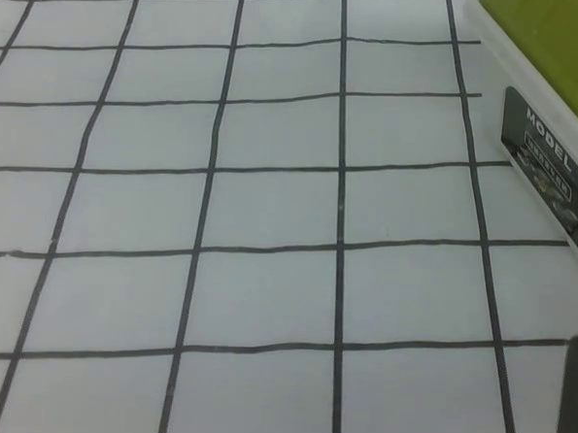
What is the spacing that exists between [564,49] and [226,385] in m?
0.165

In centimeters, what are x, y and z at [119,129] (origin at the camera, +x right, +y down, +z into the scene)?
(-7.9, -4.1, 41.8)

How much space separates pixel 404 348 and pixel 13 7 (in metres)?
0.307

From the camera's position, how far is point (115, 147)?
0.409 metres

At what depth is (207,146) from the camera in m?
0.406

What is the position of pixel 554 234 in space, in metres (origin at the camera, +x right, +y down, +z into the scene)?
(0.108, 0.007, 0.353)

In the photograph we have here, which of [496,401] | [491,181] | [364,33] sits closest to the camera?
[496,401]

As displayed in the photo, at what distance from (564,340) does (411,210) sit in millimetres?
86

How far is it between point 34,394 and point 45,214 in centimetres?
8.9

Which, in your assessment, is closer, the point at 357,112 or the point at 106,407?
the point at 106,407

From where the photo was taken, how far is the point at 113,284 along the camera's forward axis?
0.352 meters

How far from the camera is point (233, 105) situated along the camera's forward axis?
16.81 inches

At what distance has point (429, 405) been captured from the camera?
0.306 meters

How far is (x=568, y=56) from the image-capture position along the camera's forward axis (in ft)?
0.933

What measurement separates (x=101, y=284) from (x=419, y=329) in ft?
0.412

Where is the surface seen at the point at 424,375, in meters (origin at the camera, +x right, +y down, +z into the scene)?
(0.048, 0.057, 0.314)

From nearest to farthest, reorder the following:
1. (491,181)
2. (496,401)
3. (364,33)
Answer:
(496,401) < (491,181) < (364,33)

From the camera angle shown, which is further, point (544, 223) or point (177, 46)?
point (177, 46)

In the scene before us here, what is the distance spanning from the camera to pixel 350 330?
32.9 cm

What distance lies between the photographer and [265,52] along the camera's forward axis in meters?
0.455

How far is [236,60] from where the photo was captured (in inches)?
17.80

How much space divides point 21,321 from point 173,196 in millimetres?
81

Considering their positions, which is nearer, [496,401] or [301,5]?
[496,401]
